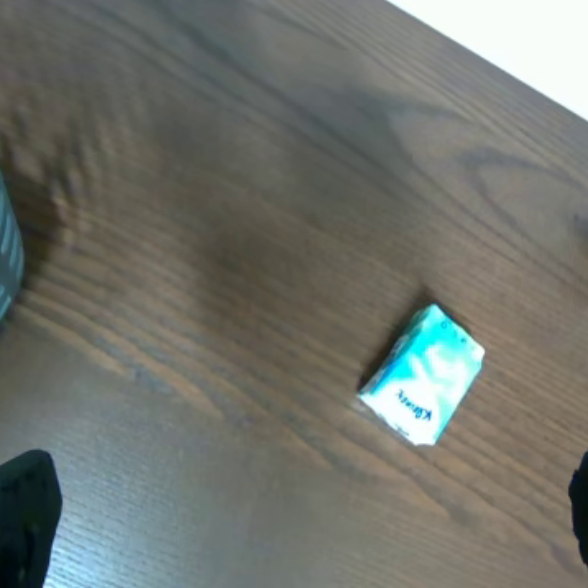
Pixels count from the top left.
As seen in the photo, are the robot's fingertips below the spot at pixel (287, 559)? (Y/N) N.
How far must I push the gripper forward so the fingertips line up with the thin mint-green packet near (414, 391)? Approx. 19.8 centimeters.
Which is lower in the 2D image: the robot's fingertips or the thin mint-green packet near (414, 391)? The robot's fingertips.
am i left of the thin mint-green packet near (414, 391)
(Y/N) Y
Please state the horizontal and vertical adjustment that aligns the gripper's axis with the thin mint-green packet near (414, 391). 6.4 centimeters right / 12.6 centimeters down.
